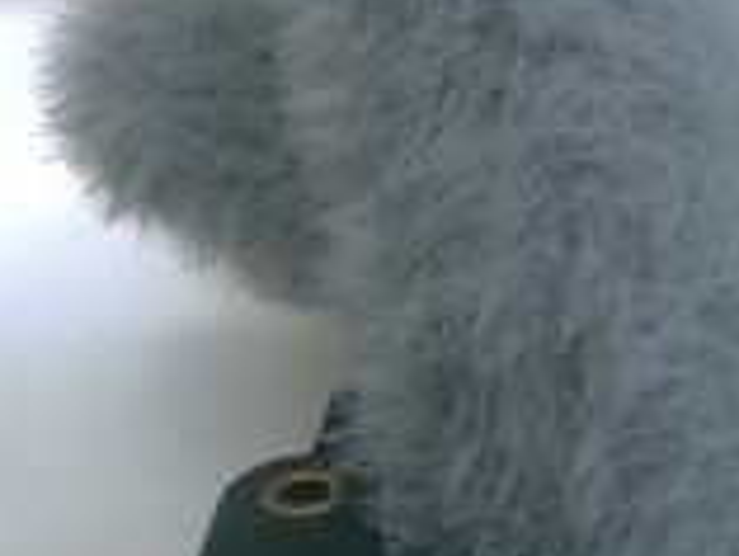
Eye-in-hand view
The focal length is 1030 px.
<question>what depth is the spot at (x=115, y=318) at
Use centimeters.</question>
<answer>17.3</answer>
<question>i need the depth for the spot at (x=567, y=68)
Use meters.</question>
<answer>0.073</answer>
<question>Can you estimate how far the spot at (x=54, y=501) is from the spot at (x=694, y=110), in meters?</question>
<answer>0.126</answer>
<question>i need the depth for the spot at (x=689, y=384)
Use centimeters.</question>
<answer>6.9</answer>
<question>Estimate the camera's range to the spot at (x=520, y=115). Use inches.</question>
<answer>2.9</answer>
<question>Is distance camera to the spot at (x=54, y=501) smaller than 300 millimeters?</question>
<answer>yep</answer>
